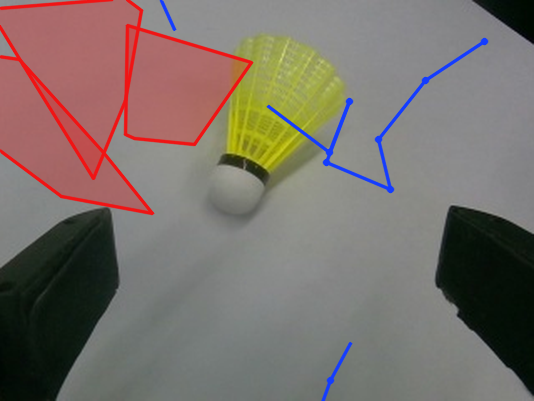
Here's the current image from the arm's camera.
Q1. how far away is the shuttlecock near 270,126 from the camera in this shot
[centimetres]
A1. Approx. 17.3 cm.

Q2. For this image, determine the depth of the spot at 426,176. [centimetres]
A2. Approx. 23.9 cm.

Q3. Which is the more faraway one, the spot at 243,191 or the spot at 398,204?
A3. The spot at 398,204.

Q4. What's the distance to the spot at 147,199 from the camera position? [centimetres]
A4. Approx. 17.5 cm.

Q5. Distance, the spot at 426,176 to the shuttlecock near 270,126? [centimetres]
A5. Approx. 12.1 cm.

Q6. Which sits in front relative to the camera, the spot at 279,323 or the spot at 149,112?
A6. The spot at 279,323.

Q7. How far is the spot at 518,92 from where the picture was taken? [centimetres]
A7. Approx. 31.5 cm.

